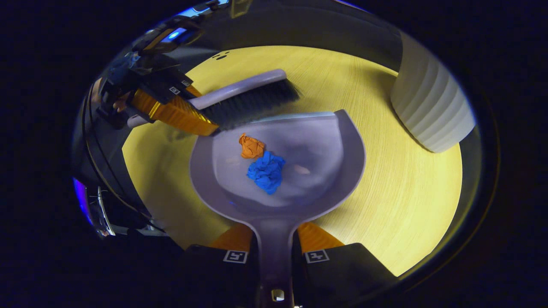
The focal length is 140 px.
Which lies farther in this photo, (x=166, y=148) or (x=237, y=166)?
(x=166, y=148)

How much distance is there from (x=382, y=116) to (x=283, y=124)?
0.167 meters

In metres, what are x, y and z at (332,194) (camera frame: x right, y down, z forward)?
(0.061, 0.044, 0.130)

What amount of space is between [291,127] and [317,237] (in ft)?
0.478

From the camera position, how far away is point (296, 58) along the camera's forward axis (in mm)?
274

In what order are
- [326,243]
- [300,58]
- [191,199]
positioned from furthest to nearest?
[300,58], [191,199], [326,243]

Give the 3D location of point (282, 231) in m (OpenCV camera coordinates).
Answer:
(0.007, 0.071, 0.100)

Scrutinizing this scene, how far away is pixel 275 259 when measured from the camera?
75 millimetres

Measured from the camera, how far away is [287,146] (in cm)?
16.9

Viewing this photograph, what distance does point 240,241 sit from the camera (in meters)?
0.085

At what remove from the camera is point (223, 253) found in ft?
0.199

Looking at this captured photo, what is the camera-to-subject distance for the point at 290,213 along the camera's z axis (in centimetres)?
13.0

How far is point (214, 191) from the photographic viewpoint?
0.148 meters

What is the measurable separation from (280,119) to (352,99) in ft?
0.455

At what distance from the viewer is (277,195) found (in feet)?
0.490

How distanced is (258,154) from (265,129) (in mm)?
40

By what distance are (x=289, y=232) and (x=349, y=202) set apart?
79 mm

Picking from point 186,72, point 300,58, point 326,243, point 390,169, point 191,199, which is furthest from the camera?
point 186,72

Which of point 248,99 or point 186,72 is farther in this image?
point 186,72

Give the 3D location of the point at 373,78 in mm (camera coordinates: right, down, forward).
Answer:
(231, -208, 204)

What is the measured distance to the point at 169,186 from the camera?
19.2 centimetres

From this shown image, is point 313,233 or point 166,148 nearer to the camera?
point 313,233

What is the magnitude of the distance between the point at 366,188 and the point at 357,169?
3.7 cm
